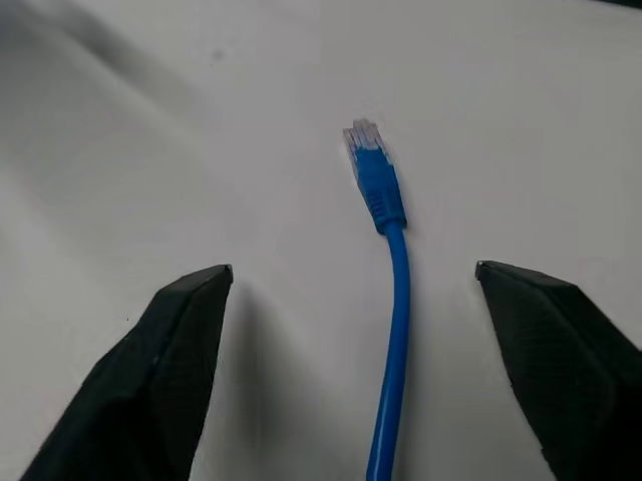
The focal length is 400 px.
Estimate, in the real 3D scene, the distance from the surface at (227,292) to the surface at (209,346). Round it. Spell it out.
Two centimetres
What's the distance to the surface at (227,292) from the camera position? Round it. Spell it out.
Ten centimetres
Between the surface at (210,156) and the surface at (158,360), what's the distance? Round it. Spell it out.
Ten centimetres
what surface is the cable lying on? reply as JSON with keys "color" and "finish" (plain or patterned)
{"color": "white", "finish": "plain"}
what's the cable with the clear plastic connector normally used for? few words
wired network connections
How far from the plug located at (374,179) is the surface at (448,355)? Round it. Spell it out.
Six centimetres
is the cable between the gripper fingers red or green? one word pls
Blue
